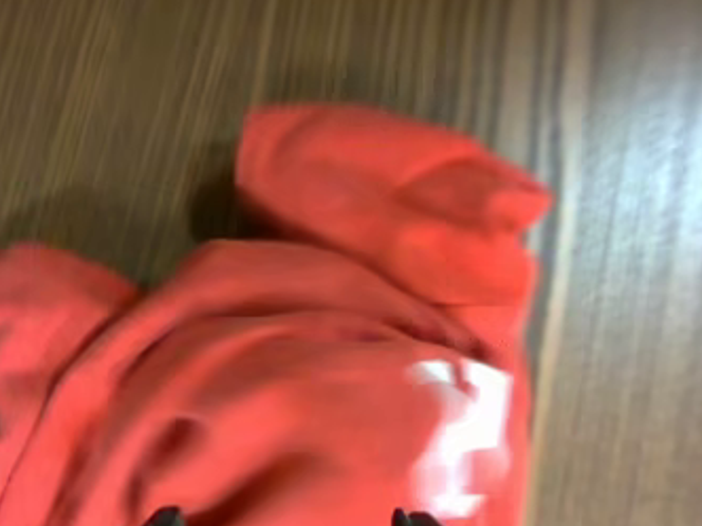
So how far away from us is the surface at [51, 197] in this picture (centimetres)? No need to be exact. Leave out the unit. Answer: 27
Please report the distance between the lens and the surface at [362, 66]. [centimetres] No need to be exact. Leave out the unit. Answer: 29
Less than 17cm between the lens and the surface at [360, 94]? Answer: No
does the surface at [159, 115] exceed 20cm in distance from the camera Answer: Yes
Depth reading at the surface at [688, 106] (centimetres)? No need to be exact. Leave out the unit. Answer: 31
